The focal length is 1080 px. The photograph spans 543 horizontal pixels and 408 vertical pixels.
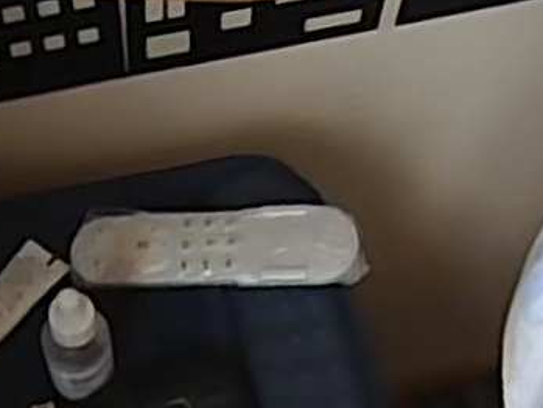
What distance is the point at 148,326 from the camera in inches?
22.61

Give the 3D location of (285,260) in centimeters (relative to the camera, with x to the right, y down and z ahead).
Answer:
(0.6, 2.9, 56.5)

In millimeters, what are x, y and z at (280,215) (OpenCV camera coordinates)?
(4, 6, 578)

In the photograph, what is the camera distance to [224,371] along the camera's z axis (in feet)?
1.835

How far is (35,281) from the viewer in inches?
23.02

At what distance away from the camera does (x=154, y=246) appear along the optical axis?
0.578m

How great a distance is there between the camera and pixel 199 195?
598mm

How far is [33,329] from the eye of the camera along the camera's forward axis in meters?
0.575

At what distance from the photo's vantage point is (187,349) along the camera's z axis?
0.570m

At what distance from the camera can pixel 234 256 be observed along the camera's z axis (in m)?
0.570

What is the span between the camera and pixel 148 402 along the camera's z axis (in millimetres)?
545
